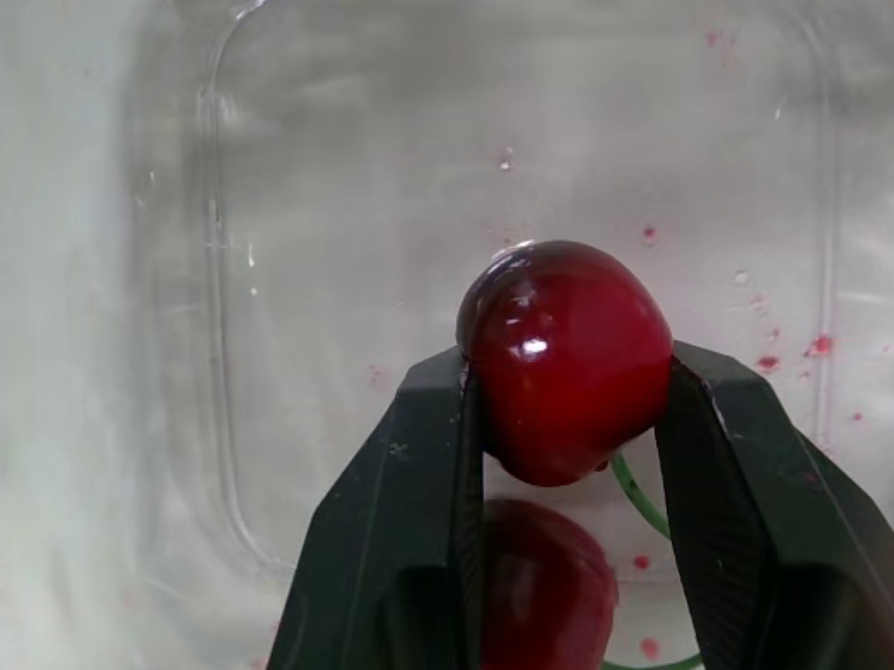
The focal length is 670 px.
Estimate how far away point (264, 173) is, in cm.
10.5
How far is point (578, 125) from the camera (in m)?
0.105
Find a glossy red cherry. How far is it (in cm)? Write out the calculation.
Location: (563, 334)
Edge pixels: (482, 384), (667, 327)
Apparent size = sqrt((667 - 482)**2 + (384 - 327)**2) = 194 px
Actual size ~ 2.6 cm
Depth = focal length * actual size / apparent size = 670 * 2.6 / 194 = 9.0 cm
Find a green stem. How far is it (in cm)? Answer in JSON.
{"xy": [628, 482], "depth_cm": 10.6}
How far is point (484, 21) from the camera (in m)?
0.103
